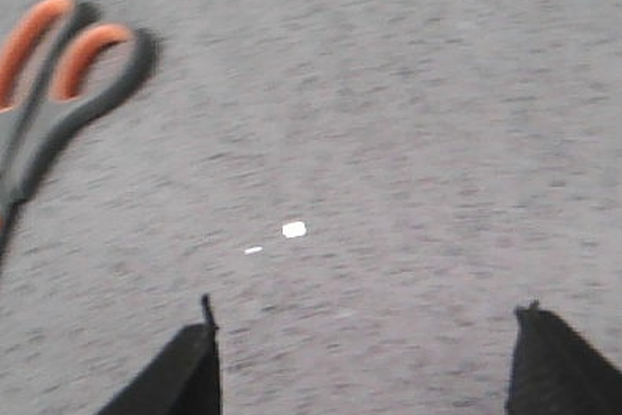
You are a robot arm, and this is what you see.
remaining stroke from the gripper tips to the scissors at (38, 110): 23 cm
the scissors at (38, 110) side relative to gripper (left/right): Left
